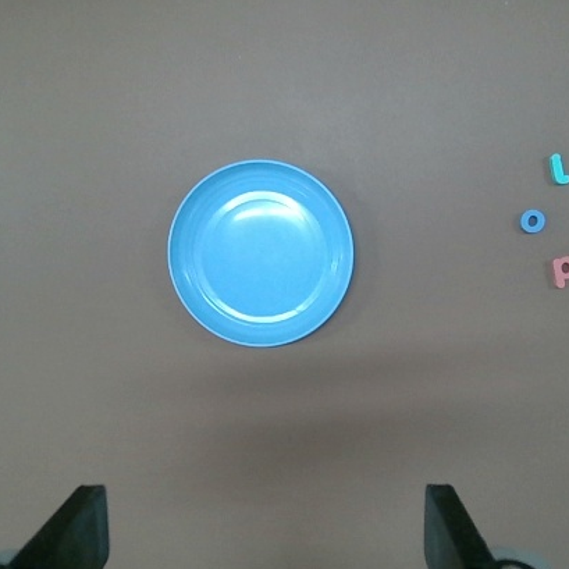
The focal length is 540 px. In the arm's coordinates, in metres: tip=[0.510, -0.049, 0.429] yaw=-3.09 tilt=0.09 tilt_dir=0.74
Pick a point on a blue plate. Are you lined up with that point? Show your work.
Blue plate: pixel (259, 241)
Spot straight below the gripper: (321, 292)
Offset right in the image ≈ -0.066 m
Offset up in the image ≈ 0.055 m
Image right, in the arm's axes = (cos(yaw), sin(yaw)) = (cos(-3.09), sin(-3.09)) = (-0.999, -0.052)
Image up, in the arm's axes = (-sin(yaw), cos(yaw)) = (0.052, -0.999)
Move = offset right × image right + offset up × image up = -0.066 × (-0.999, -0.052) + 0.055 × (0.052, -0.999) = (0.069, -0.052) m
Goal = tip + move = (0.510, -0.049) + (0.069, -0.052) = (0.579, -0.101) m
Length of the move = √(0.069² + (-0.052)²) = 0.086 m
Lined up (within 0.02 m)? 0.086 ≥ 0.02, so no
